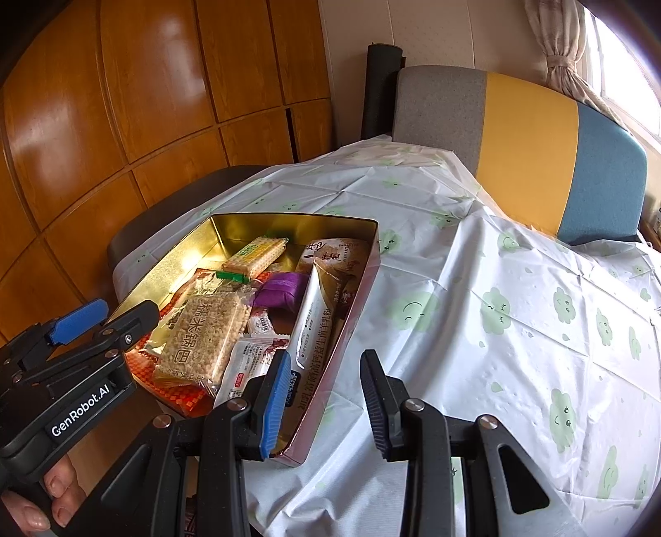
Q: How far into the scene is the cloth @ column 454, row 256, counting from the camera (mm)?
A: It's 300 mm away.
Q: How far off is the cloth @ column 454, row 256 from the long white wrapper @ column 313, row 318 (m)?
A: My estimate is 0.21 m.
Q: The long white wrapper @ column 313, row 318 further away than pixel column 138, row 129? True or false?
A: false
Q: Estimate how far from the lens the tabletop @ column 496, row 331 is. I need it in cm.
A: Somewhere near 22 cm.
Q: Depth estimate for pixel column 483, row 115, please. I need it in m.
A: I'd say 0.62 m.
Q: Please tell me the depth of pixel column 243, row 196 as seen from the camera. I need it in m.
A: 0.55 m from the camera.
